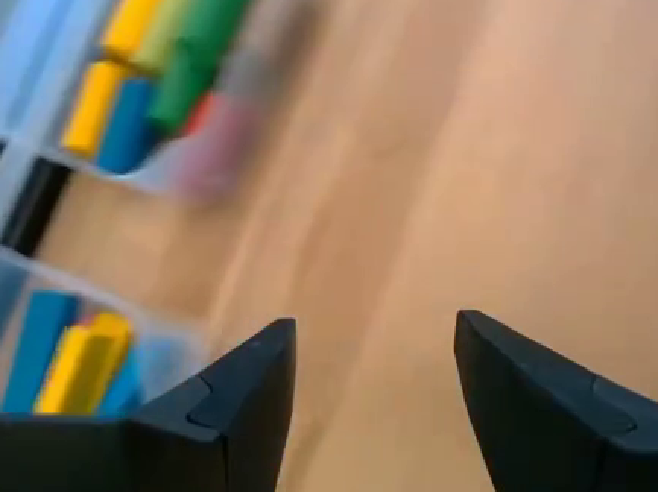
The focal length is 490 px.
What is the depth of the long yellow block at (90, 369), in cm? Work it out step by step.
Actual size ≈ 3.1 cm
Edge pixels: (57, 357), (111, 377)
Apparent size = √((111 − 57)² + (377 − 357)²) = 58 px
Depth = focal length × actual size / apparent size = 490 × 3.1 / 58 = 26.2 cm
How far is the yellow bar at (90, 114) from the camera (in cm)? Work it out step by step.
Actual size ≈ 6.4 cm
Edge pixels: (76, 152), (110, 63)
Apparent size = √((110 − 76)² + (152 − 63)²) = 95 px
Depth = focal length × actual size / apparent size = 490 × 6.4 / 95 = 33.0 cm
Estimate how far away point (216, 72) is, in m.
0.294
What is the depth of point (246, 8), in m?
0.287
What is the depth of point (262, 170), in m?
0.311
